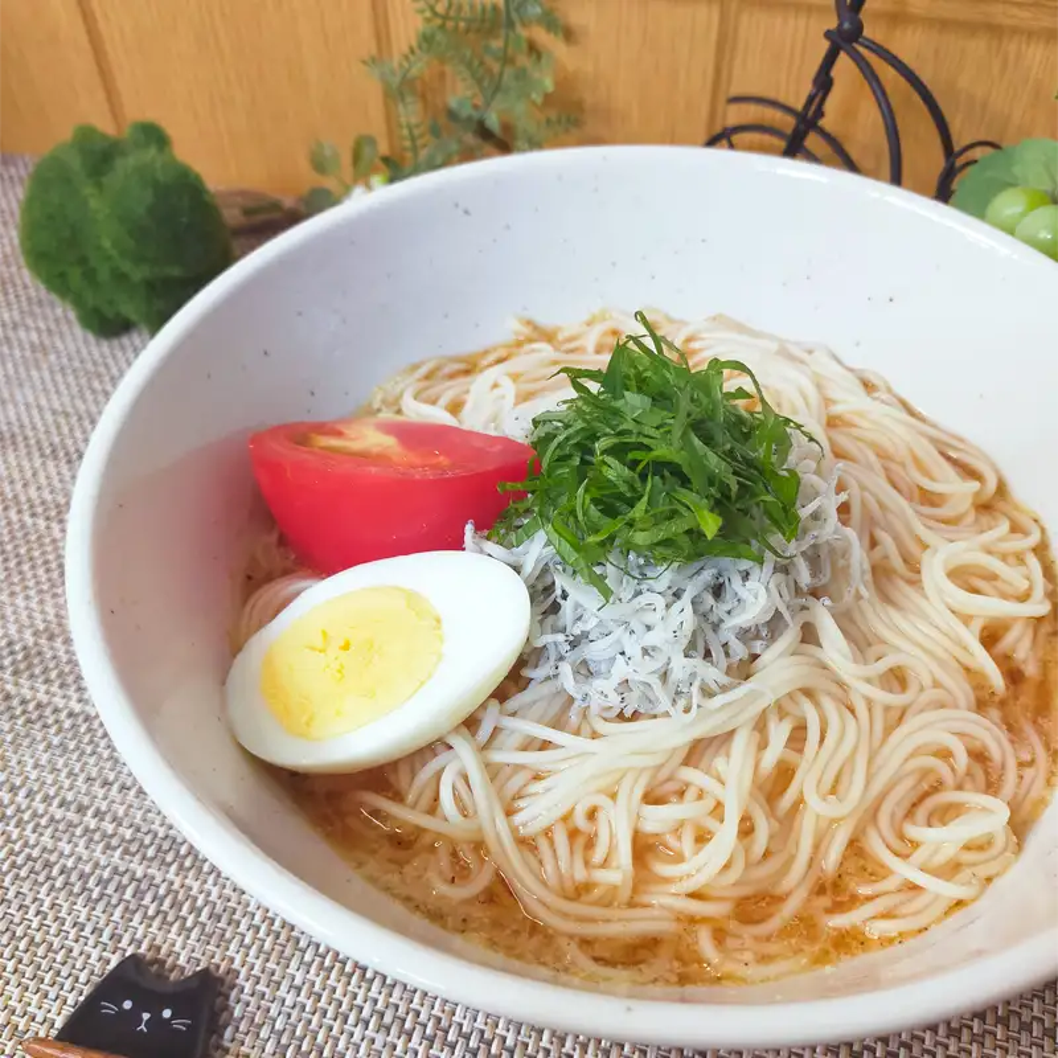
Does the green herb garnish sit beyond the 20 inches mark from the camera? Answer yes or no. no
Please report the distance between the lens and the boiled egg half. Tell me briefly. It's 9.9 inches away.
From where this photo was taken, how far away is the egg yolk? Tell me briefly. 9.9 inches.
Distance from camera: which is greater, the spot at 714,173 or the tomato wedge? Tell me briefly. The spot at 714,173 is the farther one.
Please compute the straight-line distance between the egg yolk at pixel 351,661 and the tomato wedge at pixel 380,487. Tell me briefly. The distance is about 1.3 inches.
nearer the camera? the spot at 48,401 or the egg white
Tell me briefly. Going with the egg white.
